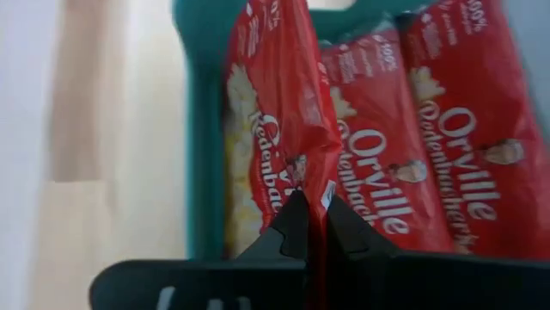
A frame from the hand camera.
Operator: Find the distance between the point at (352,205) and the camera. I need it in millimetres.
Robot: approximately 136 millimetres
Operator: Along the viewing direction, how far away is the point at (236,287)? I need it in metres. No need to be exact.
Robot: approximately 0.03 metres
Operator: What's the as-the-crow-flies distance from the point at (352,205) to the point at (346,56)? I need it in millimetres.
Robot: approximately 81 millimetres
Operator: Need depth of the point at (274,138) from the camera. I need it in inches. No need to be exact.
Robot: approximately 4 inches
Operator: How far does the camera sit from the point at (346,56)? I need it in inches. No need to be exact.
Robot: approximately 6 inches
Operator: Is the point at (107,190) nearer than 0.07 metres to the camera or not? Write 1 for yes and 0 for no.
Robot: 0
